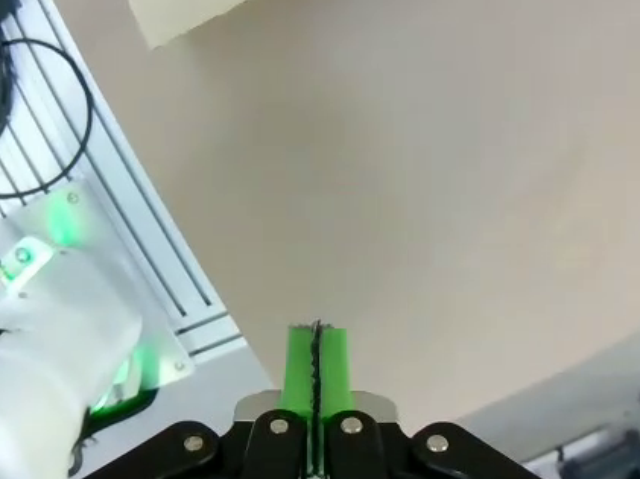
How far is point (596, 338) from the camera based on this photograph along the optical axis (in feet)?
1.38

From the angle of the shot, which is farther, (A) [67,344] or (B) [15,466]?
(A) [67,344]

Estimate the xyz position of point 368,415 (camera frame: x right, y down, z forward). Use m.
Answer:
(0.010, 0.036, 0.108)

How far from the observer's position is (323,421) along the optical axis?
111mm

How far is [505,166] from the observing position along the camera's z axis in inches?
14.03

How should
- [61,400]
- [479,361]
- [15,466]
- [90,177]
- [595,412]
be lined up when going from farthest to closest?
1. [595,412]
2. [90,177]
3. [479,361]
4. [61,400]
5. [15,466]

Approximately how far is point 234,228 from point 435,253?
0.455 ft

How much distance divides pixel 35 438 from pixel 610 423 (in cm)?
175.5

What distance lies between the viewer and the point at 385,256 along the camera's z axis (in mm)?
377

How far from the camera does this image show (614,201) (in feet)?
1.22

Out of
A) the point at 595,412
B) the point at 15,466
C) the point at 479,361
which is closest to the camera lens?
the point at 15,466

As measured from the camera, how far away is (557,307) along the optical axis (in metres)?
0.41

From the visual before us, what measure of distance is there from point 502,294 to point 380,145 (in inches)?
5.86

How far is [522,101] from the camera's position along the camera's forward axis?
0.34m

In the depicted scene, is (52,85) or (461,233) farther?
(52,85)

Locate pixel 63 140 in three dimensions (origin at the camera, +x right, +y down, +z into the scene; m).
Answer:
(-0.243, -0.092, 0.477)

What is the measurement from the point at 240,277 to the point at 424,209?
0.438 ft

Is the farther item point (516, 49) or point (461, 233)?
point (461, 233)

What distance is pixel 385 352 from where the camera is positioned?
408 millimetres

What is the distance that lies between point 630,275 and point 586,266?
4.8cm

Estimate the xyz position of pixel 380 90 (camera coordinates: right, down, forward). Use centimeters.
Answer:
(3.8, -9.2, 33.2)

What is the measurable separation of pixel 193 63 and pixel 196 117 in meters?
0.04

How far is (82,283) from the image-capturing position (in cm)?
47.6
